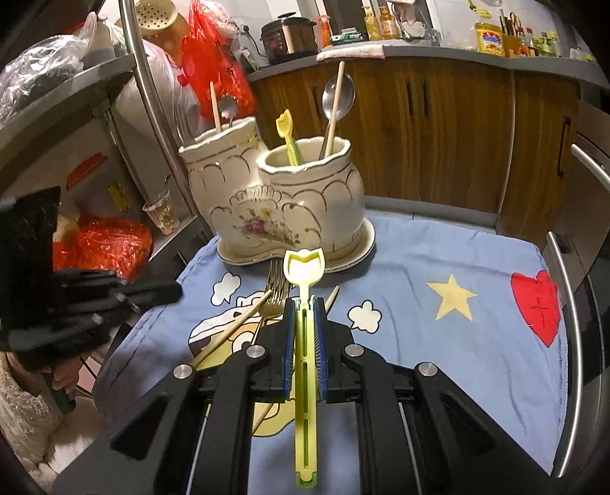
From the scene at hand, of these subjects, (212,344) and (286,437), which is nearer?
(286,437)

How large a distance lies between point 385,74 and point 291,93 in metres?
0.430

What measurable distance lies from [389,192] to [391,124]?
339 millimetres

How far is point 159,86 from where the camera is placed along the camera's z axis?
438 millimetres

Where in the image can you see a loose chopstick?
(331, 299)

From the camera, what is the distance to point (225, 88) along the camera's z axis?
72.9 cm

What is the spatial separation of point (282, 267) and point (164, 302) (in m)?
0.124

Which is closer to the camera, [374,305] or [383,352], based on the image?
[383,352]

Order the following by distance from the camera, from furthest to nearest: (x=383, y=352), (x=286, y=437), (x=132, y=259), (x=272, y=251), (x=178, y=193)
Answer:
(x=178, y=193)
(x=132, y=259)
(x=272, y=251)
(x=383, y=352)
(x=286, y=437)

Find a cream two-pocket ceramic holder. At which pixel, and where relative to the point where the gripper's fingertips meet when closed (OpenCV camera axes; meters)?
[289, 213], offset (-0.010, -0.065, 0.053)

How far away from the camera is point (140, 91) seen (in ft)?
1.034

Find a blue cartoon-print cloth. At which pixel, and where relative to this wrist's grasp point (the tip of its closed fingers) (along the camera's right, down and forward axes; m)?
[438,267], offset (0.132, -0.020, 0.072)

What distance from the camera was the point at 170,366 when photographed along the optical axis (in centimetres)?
18.6

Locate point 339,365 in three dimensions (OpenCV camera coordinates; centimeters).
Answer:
(1.3, 4.1, 7.5)

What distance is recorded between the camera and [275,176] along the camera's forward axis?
17.0 cm

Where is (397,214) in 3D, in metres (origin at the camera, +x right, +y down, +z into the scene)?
(0.474, -0.176, 1.090)

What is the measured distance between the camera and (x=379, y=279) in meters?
0.214

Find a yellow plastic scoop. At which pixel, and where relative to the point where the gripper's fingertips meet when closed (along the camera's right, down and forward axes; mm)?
[304,267], offset (0, -26, 13)

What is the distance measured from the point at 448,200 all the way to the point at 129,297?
3.672 feet

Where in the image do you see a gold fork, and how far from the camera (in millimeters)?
(275, 289), 233 millimeters

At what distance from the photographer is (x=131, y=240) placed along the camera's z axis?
40.5 cm

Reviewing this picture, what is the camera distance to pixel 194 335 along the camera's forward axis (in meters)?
0.213
